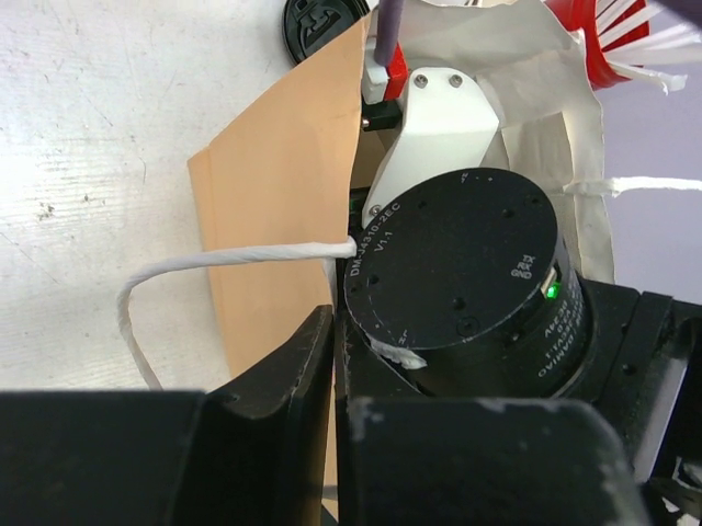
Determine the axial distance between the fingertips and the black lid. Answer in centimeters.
~33cm
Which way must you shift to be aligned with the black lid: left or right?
left
